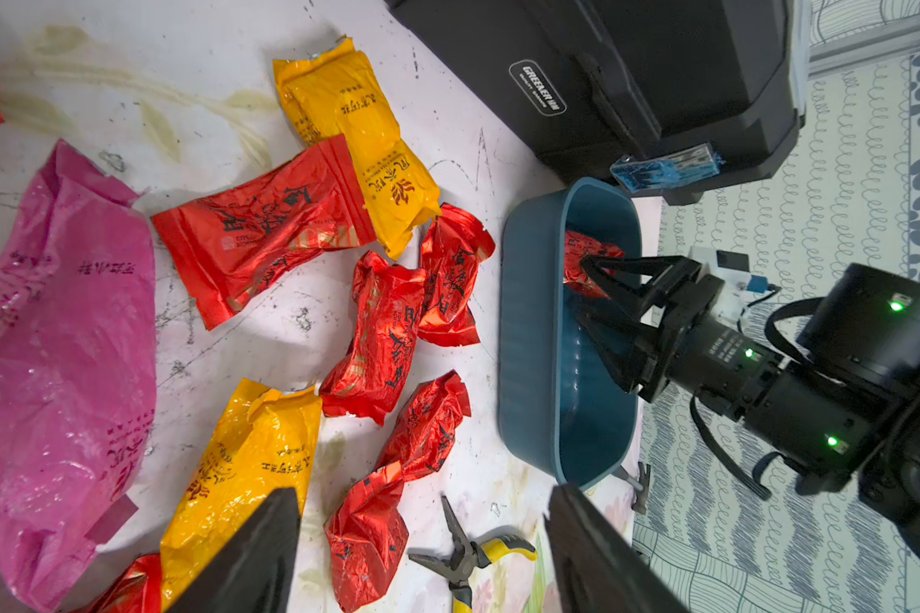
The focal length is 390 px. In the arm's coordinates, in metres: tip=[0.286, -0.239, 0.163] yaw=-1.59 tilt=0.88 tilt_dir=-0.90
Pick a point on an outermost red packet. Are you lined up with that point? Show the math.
Outermost red packet: pixel (368, 532)
Spot straight below the gripper: (265, 420)
Error right in the picture: about 0.061 m
Error up in the picture: about -0.071 m
Picture right, in the arm's axes = (cos(yaw), sin(yaw)) = (cos(-1.59), sin(-1.59)) = (-0.019, -1.000)
Picture up, in the arm's axes = (-sin(yaw), cos(yaw)) = (1.000, -0.019)
Move = error right * picture right + error up * picture up = 0.061 * (-0.019, -1.000) + (-0.071) * (1.000, -0.019) = (-0.072, -0.060) m
Goal = tip + move = (0.286, -0.239) + (-0.072, -0.060) = (0.214, -0.299) m
Length of the move = sqrt((-0.072)^2 + (-0.060)^2) = 0.094 m
Lined up (within 0.02 m)? 0.094 >= 0.02, so no
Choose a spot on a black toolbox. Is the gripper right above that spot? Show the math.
Black toolbox: pixel (621, 54)
Spot straight below the gripper: (265, 420)
Error right in the picture: about 0.183 m
Error up in the picture: about 0.193 m
Picture right, in the arm's axes = (cos(yaw), sin(yaw)) = (cos(-1.59), sin(-1.59)) = (-0.019, -1.000)
Picture up, in the arm's axes = (-sin(yaw), cos(yaw)) = (1.000, -0.019)
Move = error right * picture right + error up * picture up = 0.183 * (-0.019, -1.000) + 0.193 * (1.000, -0.019) = (0.190, -0.187) m
Goal = tip + move = (0.286, -0.239) + (0.190, -0.187) = (0.476, -0.426) m
Length of the move = sqrt(0.190^2 + (-0.187)^2) = 0.267 m
Lined up (within 0.02 m)? 0.267 >= 0.02, so no
